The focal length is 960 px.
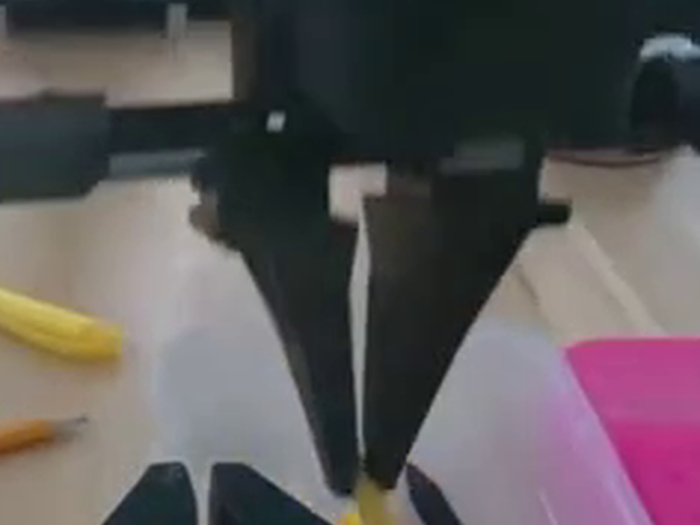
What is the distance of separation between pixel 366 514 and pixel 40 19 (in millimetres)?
403

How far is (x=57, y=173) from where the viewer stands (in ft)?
0.637

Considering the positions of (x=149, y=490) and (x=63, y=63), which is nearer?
(x=149, y=490)

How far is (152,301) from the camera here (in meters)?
0.381

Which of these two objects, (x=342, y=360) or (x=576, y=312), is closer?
(x=342, y=360)

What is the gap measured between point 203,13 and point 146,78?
86 mm

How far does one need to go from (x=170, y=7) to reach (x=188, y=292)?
245 mm

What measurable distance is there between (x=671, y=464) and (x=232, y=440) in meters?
0.150

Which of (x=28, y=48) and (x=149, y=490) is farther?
(x=28, y=48)

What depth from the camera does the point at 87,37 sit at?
561mm

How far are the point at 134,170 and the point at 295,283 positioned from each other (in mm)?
44

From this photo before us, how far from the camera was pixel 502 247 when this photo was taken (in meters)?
0.227

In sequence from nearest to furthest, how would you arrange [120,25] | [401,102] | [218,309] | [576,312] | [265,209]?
[401,102]
[265,209]
[218,309]
[576,312]
[120,25]

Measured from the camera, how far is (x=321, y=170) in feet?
0.707

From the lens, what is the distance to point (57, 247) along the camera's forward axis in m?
0.396

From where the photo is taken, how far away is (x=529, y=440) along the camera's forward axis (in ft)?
1.086

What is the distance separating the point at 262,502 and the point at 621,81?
0.370 ft

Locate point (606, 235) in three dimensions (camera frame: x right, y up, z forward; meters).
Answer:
(0.111, 0.010, 0.475)

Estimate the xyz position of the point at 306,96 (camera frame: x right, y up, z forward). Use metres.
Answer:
(-0.009, 0.032, 0.196)

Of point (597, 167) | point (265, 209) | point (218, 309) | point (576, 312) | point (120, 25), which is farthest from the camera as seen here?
point (120, 25)

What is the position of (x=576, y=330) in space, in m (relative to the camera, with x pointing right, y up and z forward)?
(0.087, -0.028, 0.413)

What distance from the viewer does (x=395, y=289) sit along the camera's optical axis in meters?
0.233

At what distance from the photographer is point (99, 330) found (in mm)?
346
